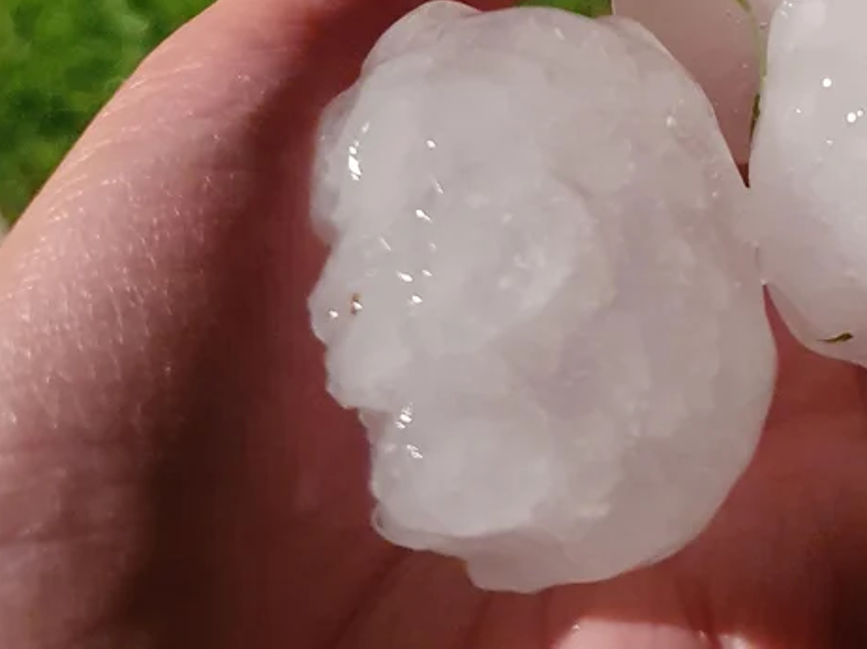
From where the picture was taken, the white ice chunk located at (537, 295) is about 0.212 m away.
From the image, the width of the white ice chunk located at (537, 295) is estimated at 0.045 m.
